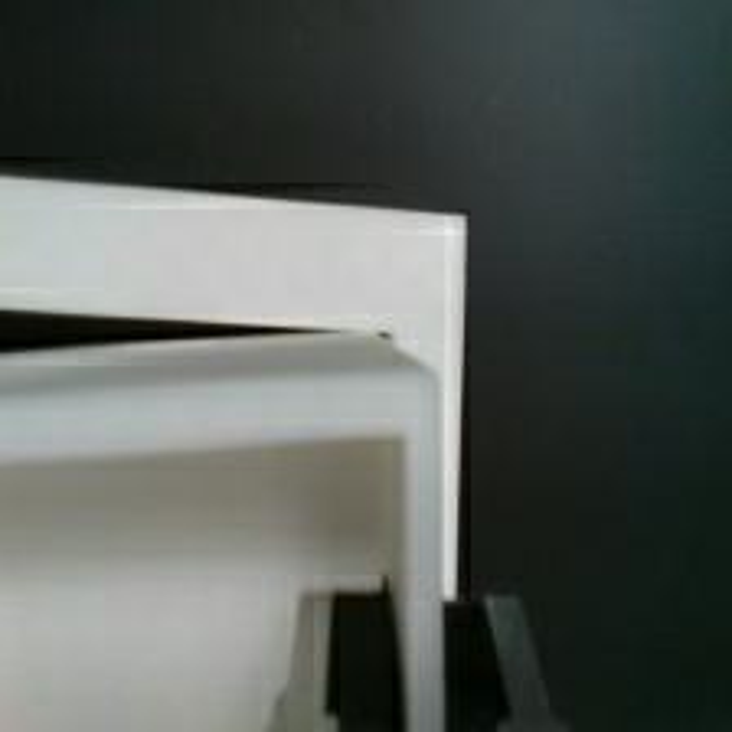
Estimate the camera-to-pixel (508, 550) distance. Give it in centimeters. 18.9
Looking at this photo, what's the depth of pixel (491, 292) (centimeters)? 18.3
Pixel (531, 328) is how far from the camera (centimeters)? 18.5
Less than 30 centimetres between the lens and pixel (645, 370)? Yep.
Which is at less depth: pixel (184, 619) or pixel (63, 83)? pixel (184, 619)
